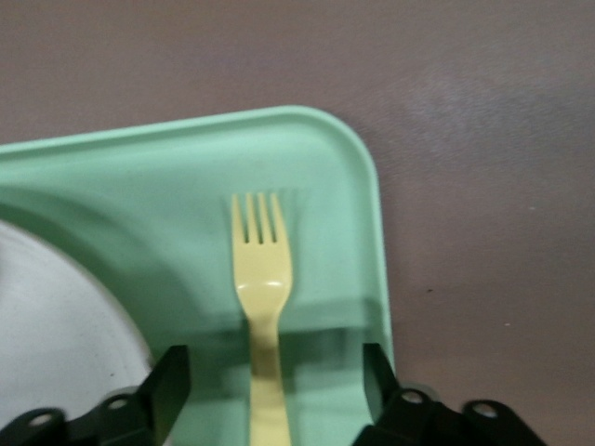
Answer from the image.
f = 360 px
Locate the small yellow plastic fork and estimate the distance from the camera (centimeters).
(259, 279), 15.4 cm
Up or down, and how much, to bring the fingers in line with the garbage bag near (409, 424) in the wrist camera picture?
I can't tell, because I don't see any garbage bag.
